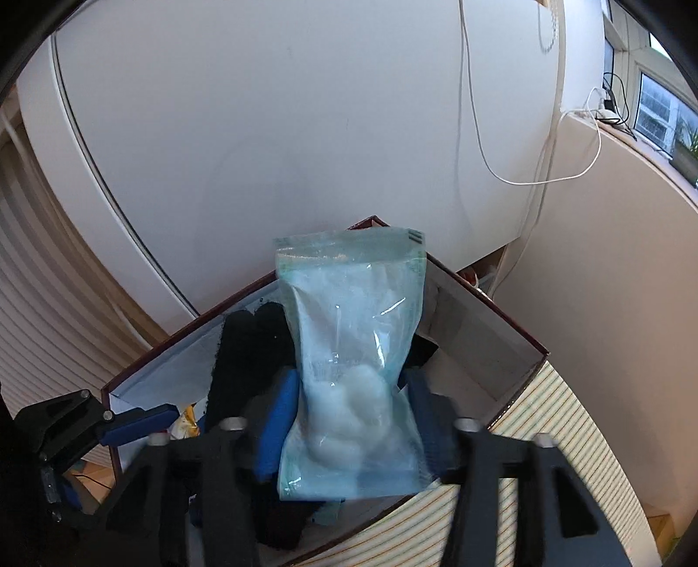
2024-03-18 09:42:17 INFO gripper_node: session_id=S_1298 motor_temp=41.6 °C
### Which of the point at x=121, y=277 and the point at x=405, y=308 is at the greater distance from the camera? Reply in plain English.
Looking at the point at x=121, y=277 and the point at x=405, y=308, the one further back is the point at x=121, y=277.

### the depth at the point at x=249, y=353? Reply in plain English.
The camera sees the point at x=249, y=353 at a depth of 175 mm.

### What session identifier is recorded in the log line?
S_1298

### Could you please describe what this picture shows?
A gripper holds a translucent, pale blue-green plastic packet with white contents above an open box containing dark fabric items, on a striped surface near a white panel and a window.

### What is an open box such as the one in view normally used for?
Storing or carrying items

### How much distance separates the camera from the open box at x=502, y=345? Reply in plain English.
The distance from the camera to the open box at x=502, y=345 is 167 mm.

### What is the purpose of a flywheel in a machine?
A flywheel stores rotational energy and helps to keep the machine's speed steady.

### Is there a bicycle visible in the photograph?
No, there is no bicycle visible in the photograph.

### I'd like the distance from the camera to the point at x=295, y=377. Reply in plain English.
The photo places the point at x=295, y=377 at a depth of 106 mm.

